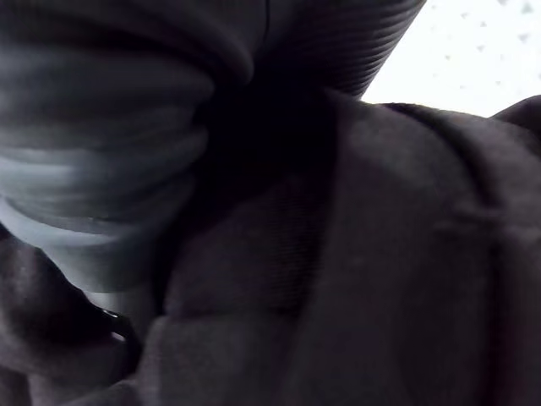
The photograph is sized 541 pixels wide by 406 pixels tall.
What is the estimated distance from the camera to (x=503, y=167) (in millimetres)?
54

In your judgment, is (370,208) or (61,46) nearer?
(61,46)

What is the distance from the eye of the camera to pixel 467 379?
3.8 centimetres

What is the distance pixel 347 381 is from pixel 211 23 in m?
0.06

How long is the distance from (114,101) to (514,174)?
0.08 m

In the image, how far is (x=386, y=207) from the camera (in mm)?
51

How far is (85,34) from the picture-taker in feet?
0.10

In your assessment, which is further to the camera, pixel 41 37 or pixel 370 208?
pixel 370 208

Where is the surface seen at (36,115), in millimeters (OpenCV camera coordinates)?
(-30, -13, 33)

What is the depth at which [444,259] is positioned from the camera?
4.8 centimetres

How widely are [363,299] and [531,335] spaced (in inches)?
0.95

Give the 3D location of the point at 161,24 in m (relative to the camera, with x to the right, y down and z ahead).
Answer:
(-0.014, -0.026, 0.035)

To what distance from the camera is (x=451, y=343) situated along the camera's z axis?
0.04 meters

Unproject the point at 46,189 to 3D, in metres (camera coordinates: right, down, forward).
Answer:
(-0.035, -0.004, 0.041)

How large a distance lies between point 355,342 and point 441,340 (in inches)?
0.58

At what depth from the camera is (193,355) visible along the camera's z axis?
0.06 m

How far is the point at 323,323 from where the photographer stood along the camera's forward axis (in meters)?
0.04

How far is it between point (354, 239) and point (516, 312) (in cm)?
2.7

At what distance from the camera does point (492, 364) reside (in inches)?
1.51

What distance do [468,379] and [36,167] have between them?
0.07m
